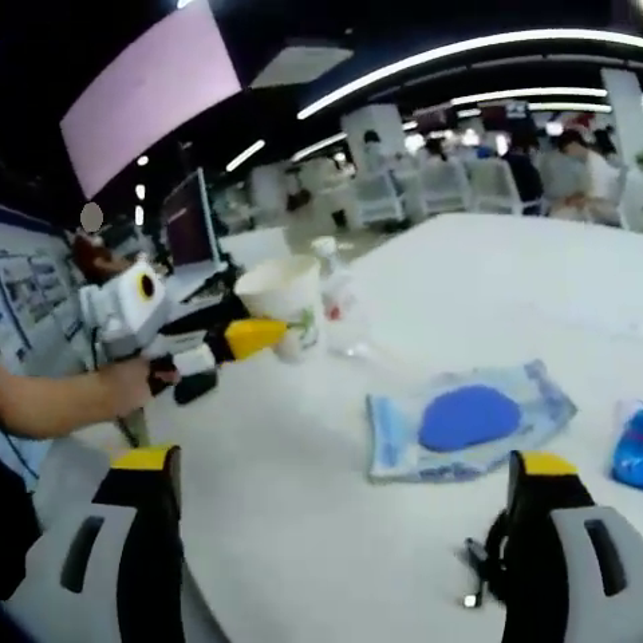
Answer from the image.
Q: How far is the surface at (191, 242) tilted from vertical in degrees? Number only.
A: 12
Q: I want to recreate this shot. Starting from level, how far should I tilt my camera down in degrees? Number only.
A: 27
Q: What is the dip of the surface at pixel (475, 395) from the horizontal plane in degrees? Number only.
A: 1
